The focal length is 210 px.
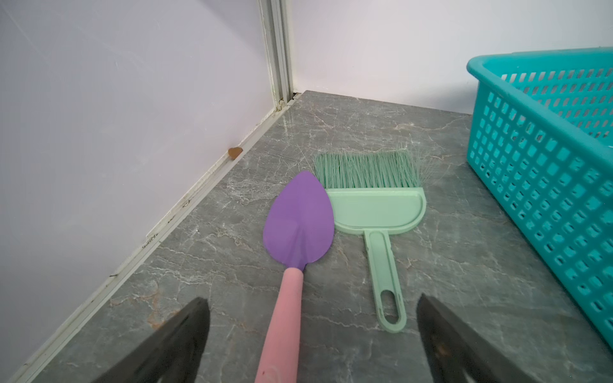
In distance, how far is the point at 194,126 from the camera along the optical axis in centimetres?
31.0

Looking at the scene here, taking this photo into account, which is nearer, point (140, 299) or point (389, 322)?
point (389, 322)

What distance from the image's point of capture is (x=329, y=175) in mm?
271

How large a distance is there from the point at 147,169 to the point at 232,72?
19.9 cm

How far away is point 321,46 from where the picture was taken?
0.419 m

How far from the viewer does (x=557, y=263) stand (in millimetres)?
174

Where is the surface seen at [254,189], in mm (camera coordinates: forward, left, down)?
(267, 67, 0)

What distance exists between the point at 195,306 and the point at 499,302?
0.715ft

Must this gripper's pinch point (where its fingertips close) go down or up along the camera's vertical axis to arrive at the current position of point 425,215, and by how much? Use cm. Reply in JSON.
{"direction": "up", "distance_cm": 2.3}

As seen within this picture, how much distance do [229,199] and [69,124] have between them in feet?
0.497

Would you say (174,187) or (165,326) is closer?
(165,326)

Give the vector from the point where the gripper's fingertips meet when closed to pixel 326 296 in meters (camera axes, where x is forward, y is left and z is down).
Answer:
(0.085, -0.014, 0.034)

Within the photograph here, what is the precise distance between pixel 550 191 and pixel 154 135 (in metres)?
0.394

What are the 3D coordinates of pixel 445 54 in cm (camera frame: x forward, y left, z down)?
(35.2, -22.3, -20.6)

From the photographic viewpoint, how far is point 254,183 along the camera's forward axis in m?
0.273

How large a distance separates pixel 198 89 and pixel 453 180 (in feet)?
1.166

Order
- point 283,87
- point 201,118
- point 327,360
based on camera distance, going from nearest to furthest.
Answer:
point 327,360 → point 201,118 → point 283,87

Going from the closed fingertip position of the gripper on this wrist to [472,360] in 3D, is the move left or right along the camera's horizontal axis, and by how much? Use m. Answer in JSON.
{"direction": "right", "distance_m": 0.049}

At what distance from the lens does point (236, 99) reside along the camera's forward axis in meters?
0.374

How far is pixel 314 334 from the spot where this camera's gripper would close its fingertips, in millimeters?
86

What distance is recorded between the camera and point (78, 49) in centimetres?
18.9

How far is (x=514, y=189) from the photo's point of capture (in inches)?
7.99

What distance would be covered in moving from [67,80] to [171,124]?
0.321 ft

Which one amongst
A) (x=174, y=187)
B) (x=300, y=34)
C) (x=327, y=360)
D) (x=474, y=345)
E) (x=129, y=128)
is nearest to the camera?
(x=474, y=345)

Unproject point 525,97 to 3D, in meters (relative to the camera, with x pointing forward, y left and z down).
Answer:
(0.171, -0.172, -0.068)

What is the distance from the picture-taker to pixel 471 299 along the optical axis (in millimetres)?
173

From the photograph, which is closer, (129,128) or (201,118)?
(129,128)
